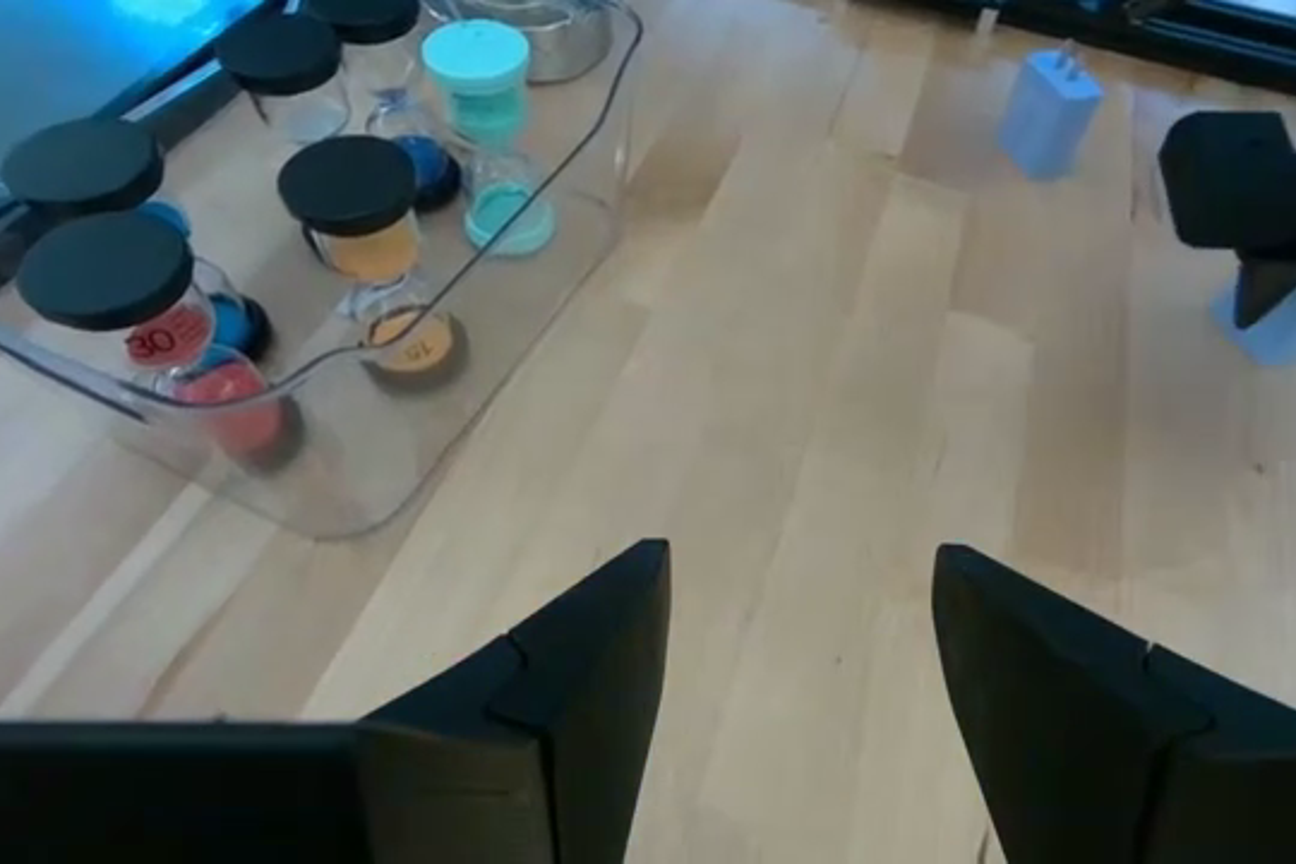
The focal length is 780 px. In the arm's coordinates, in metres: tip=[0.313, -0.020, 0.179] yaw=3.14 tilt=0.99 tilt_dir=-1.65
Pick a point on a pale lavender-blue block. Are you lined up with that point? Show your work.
Pale lavender-blue block: at (1059, 94)
Where the gripper would land if lowered straight down: (695, 826)
Gap right in the image ≈ 0.188 m
Gap up in the image ≈ 0.356 m
Image right, in the arm's axes = (cos(yaw), sin(yaw)) = (cos(3.14), sin(3.14)) = (-1.000, 0.002)
Image up, in the arm's axes = (-sin(yaw), cos(yaw)) = (-0.002, -1.000)
Move = gap right × image right + gap up × image up = 0.188 × (-1.000, 0.002) + 0.356 × (-0.002, -1.000) = (-0.189, -0.356) m
Goal = tip + move = (0.313, -0.020) + (-0.189, -0.356) = (0.124, -0.376) m
Distance to move = √((-0.189)² + (-0.356)²) = 0.403 m
Lined up (within 0.02 m)? 0.403 ≥ 0.02, so no
